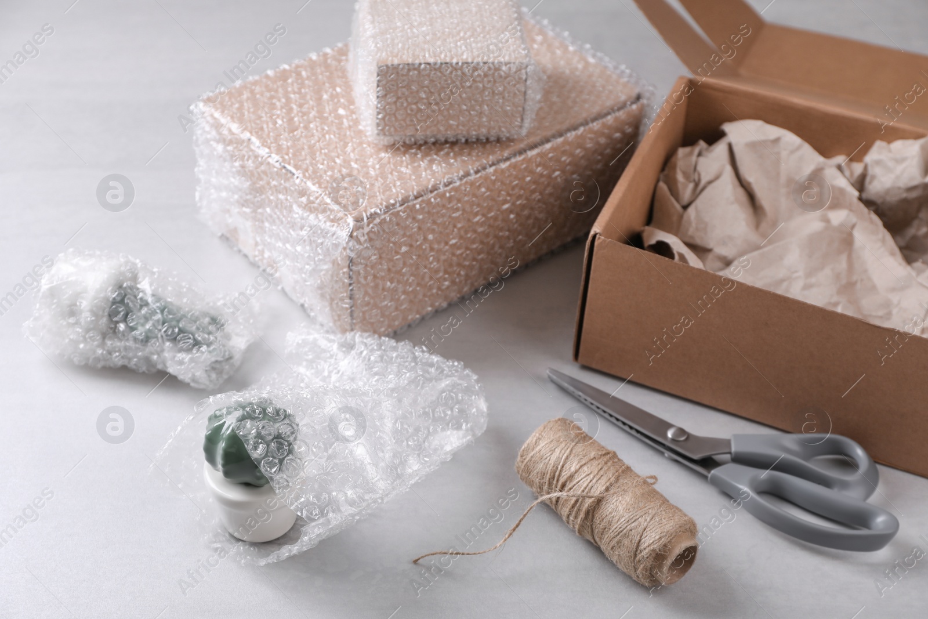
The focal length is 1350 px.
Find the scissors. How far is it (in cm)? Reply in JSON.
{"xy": [768, 471], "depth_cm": 71.7}
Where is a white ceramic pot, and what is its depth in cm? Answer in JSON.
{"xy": [249, 509], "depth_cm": 67.9}
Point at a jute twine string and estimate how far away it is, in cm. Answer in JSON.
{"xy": [602, 504], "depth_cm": 69.2}
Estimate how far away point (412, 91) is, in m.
0.779
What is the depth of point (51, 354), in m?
0.783
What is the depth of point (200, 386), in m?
0.769
